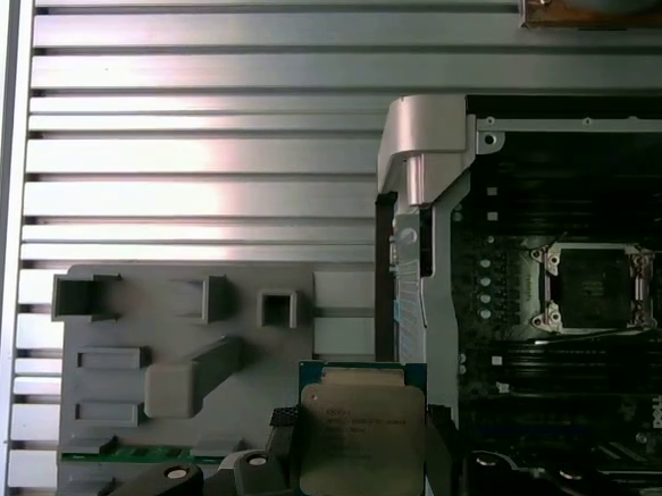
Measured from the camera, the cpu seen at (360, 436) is 6in away.
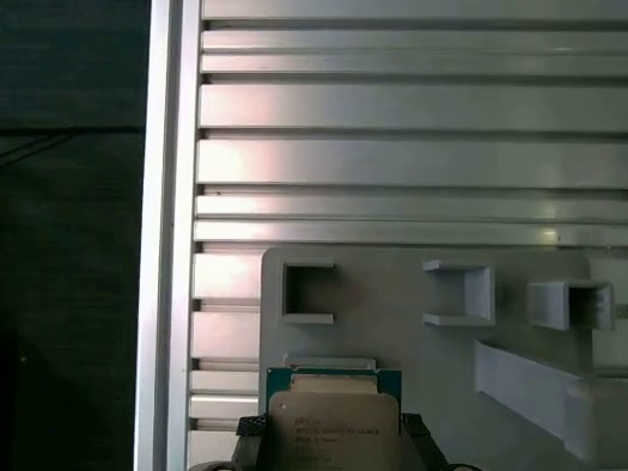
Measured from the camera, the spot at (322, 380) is 6in away.
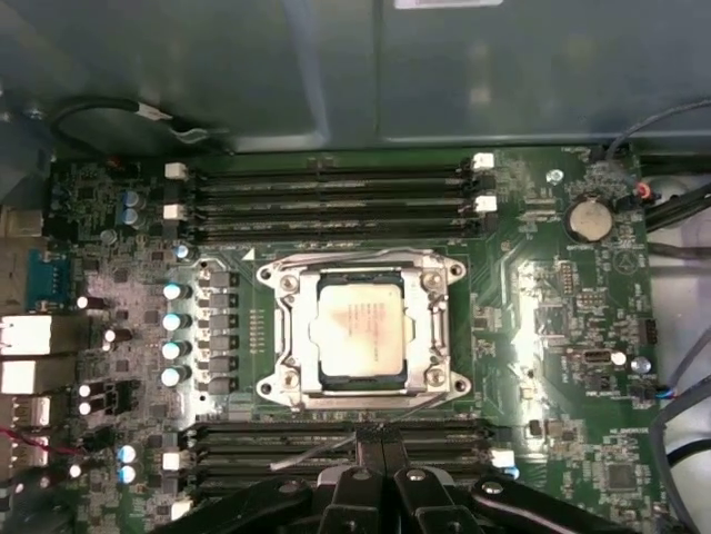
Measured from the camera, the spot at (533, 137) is 9in away.
